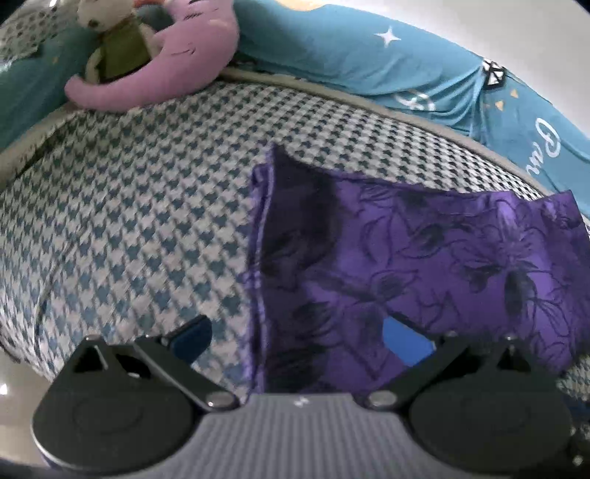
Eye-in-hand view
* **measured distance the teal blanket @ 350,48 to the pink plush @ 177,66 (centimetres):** 28
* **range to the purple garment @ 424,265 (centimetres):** 22
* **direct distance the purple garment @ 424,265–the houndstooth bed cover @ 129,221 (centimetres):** 26
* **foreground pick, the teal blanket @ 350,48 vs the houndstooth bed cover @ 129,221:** houndstooth bed cover
